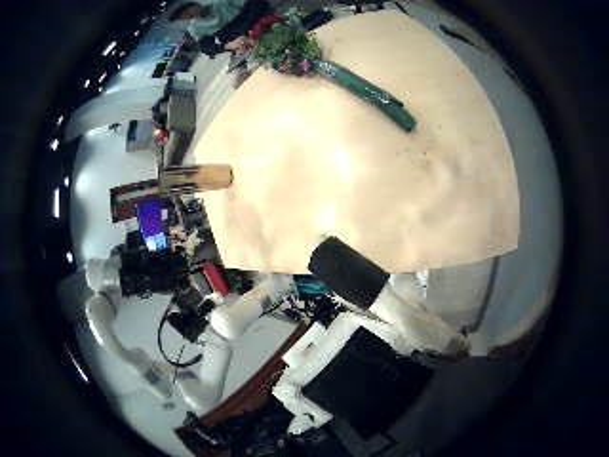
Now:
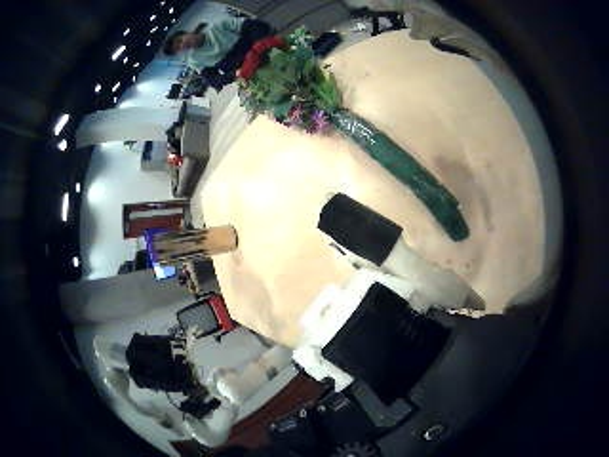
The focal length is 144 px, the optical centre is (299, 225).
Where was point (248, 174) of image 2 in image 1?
[244, 116]
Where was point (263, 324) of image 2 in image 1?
[257, 258]
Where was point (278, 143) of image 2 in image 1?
[272, 88]
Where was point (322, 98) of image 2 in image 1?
[306, 52]
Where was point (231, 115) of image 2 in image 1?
[219, 83]
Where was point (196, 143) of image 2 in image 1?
[182, 116]
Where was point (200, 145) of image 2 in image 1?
[185, 118]
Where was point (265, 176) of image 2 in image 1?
[260, 113]
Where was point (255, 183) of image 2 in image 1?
[251, 121]
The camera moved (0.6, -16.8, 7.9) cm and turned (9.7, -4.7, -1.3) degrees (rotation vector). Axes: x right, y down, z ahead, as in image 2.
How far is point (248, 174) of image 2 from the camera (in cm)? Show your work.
In image 1: (244, 116)
Lens distortion: too large to triangulate
Estimated depth ≈ 43.9 cm
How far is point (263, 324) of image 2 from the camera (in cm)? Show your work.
In image 1: (257, 258)
Lens distortion: too large to triangulate
Estimated depth ≈ 49.2 cm
